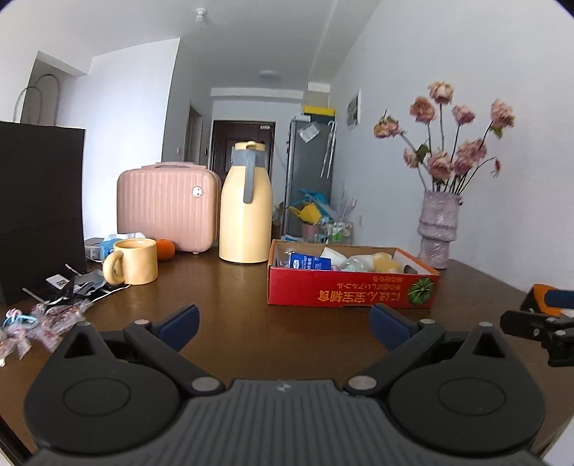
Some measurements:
**Question:** I want the one farther from the camera, the spot at column 413, row 52 or the spot at column 260, row 356.
**Answer:** Farther: the spot at column 413, row 52

**Question:** Find the depth of the spot at column 258, row 12.
**Answer:** It's roughly 6.1 ft from the lens.

**Question:** Guess how far the spot at column 351, row 100 is from the lens.
**Answer:** I'd estimate 7.9 ft.

**Question:** Say the depth of the spot at column 293, row 49.
**Answer:** Looks like 8.6 ft.

**Question:** How far is the spot at column 105, row 61 to the spot at column 351, row 100?
**Answer:** Best guess: 10.0 ft.

